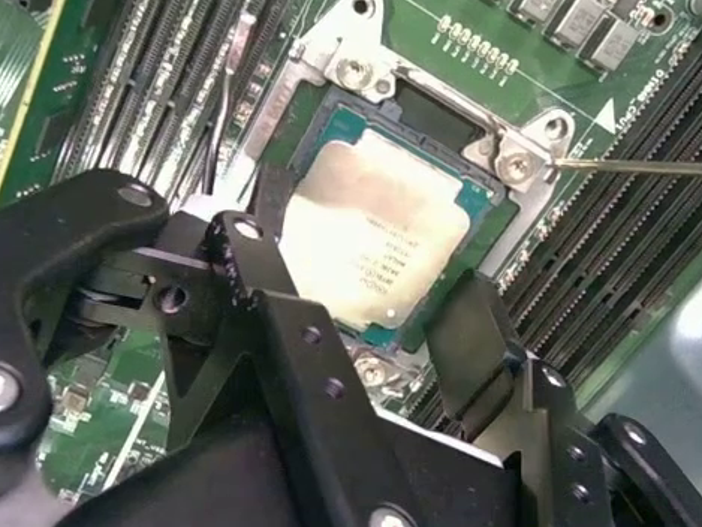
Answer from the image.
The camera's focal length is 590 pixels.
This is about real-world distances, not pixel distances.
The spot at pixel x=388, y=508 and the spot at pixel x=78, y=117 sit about 125 mm from each other.
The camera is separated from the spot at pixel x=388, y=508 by 63 mm.
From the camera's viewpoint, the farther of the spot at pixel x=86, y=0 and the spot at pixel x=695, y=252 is the spot at pixel x=695, y=252.
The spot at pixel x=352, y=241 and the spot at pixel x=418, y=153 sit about 28 mm from each other.
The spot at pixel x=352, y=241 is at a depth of 155 mm.
